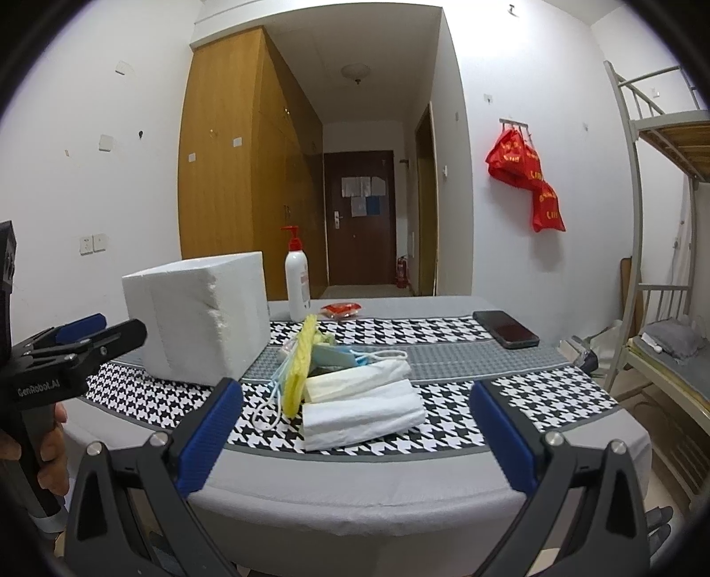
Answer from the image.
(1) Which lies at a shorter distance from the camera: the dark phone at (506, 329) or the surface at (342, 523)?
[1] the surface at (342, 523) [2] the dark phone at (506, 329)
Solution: 1
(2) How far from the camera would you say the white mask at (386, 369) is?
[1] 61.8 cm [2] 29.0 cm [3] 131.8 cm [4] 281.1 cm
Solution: 2
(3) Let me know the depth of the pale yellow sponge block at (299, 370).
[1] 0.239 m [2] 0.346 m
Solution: 1
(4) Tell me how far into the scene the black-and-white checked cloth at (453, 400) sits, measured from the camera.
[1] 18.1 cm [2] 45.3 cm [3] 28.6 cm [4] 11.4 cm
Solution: 3
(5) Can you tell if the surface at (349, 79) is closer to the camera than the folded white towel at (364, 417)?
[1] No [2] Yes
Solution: 1
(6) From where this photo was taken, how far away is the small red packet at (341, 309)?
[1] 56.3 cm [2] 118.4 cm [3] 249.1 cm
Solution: 1
